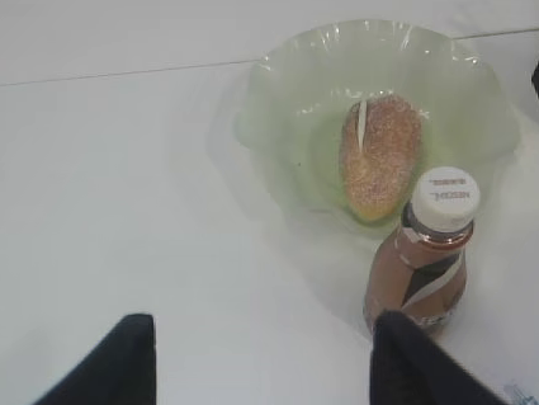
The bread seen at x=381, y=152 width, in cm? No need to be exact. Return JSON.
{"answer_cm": 6}

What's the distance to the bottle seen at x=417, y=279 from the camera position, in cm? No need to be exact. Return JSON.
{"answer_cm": 36}

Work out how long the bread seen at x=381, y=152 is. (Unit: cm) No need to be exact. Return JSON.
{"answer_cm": 10}

